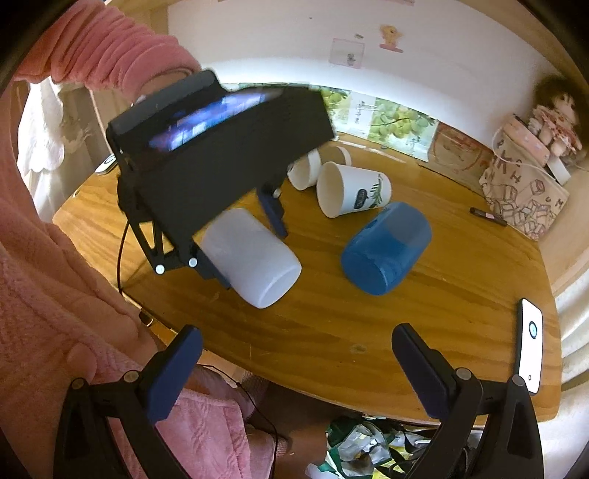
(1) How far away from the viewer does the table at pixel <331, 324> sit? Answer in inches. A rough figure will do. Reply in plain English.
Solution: The range from the camera to the table at pixel <331, 324> is 8 inches.
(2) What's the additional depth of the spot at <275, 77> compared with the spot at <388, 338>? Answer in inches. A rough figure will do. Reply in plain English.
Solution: The additional distance from the camera to the spot at <275, 77>, beyond the spot at <388, 338>, is 9 inches.
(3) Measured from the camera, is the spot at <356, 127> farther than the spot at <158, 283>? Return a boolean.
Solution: True
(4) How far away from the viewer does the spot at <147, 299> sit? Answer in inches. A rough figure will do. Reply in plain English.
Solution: The spot at <147, 299> has a depth from the camera of 8 inches.
